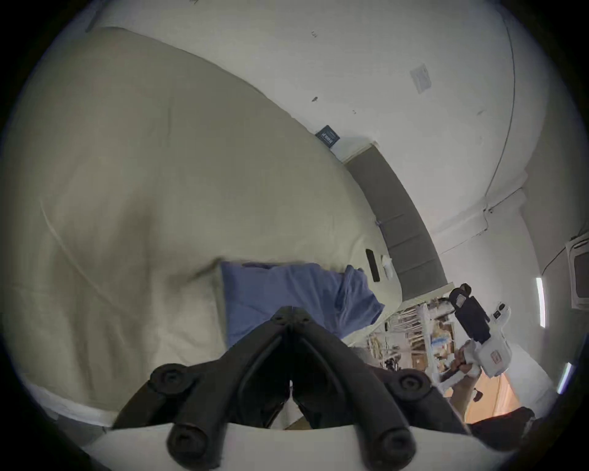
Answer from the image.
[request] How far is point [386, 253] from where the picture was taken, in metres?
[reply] 0.915 m
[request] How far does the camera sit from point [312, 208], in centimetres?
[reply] 48.1 cm
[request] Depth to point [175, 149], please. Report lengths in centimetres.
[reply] 21.4 cm
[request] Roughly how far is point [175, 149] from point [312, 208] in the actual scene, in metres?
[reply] 0.364 m
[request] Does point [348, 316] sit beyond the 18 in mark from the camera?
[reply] no
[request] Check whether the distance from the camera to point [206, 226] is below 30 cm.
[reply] yes
